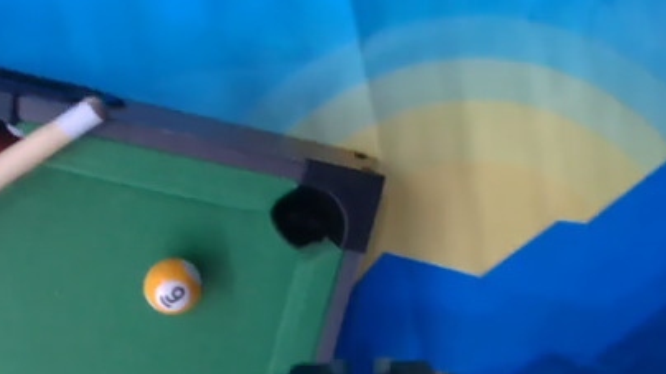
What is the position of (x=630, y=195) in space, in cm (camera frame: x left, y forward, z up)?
(-17.5, 43.1, -0.5)

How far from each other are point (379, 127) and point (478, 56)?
0.068 meters

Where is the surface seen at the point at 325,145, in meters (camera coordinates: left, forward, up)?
(0.004, 0.406, 0.023)

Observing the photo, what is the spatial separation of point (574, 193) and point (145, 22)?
0.258 meters

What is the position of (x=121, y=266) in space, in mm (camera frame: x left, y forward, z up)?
(102, 368, -38)

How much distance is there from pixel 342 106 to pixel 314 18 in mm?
49

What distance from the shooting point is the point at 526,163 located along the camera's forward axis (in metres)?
0.424

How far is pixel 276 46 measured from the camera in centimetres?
40.1

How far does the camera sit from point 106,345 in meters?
0.377

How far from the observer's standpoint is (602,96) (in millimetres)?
417

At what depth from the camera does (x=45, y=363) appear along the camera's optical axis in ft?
1.239

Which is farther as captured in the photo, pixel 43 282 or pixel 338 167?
pixel 43 282

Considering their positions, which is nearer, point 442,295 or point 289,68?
point 289,68

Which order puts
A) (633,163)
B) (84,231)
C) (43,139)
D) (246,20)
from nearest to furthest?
(43,139) < (84,231) < (246,20) < (633,163)

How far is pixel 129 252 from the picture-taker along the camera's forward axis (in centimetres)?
36.7

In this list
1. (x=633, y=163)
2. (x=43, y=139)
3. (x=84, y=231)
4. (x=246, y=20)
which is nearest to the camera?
(x=43, y=139)

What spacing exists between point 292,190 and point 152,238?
2.91 inches

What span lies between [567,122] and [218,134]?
0.651ft

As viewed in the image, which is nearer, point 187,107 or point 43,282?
point 43,282

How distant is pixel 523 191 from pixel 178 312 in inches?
8.04

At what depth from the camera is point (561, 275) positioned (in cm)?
44.0

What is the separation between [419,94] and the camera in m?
0.411

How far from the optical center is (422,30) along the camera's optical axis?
1.323 ft
